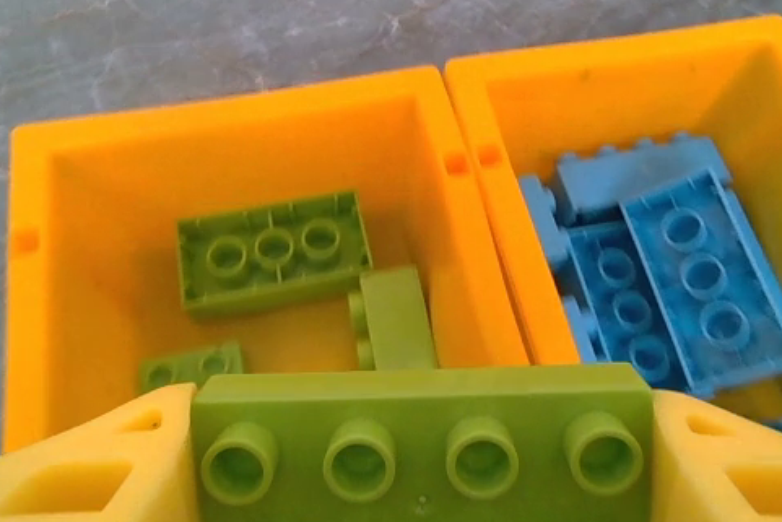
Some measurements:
<question>longest dimension the long blue lego at [737, 334]
A rough figure will do.</question>
<answer>About 3 in.</answer>
<question>Camera-to-lime green lego at [264, 257] range? A rough figure will do.</question>
<answer>About 9 in.</answer>
<question>Is the breadth of the long blue lego at [737, 334] smaller than 3 in? Answer yes or no.</question>
<answer>Yes.</answer>
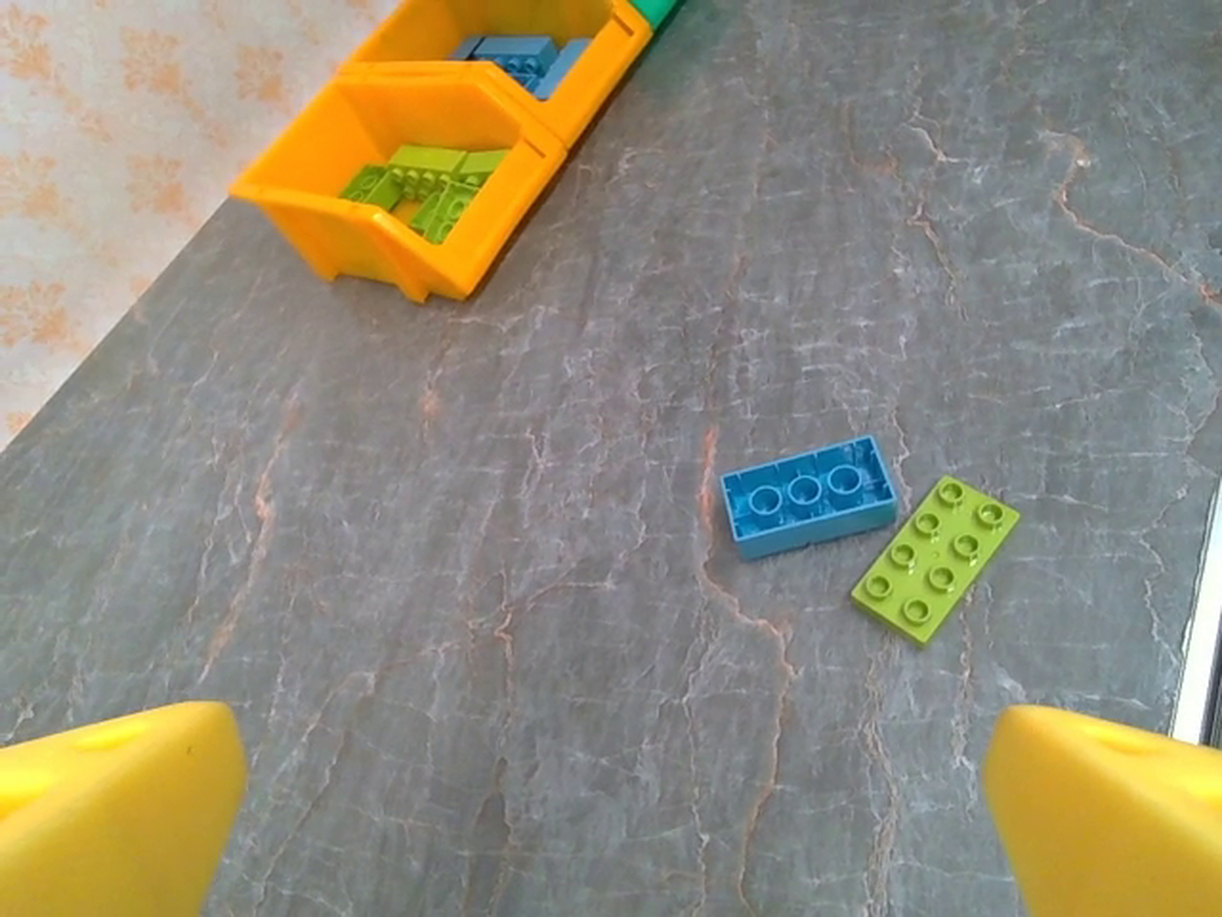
<question>Camera-to-blue lego at [833, 491] range? A rough figure will do.</question>
<answer>About 12 in.</answer>
<question>Is the breadth of the blue lego at [833, 491] smaller than 0.7 in? Answer yes or no.</question>
<answer>No.</answer>
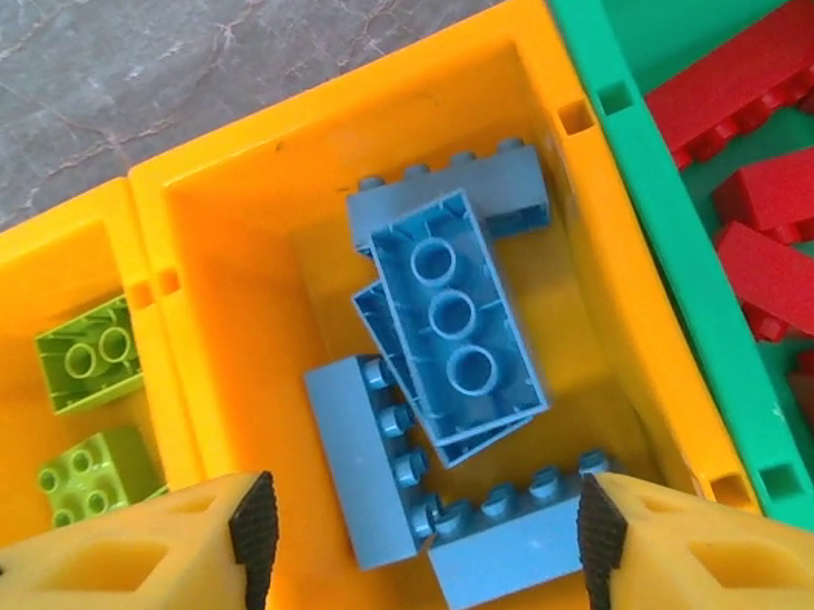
<question>Camera-to-long blue brick at [513, 545] range? A rough figure will do.</question>
<answer>About 7 in.</answer>
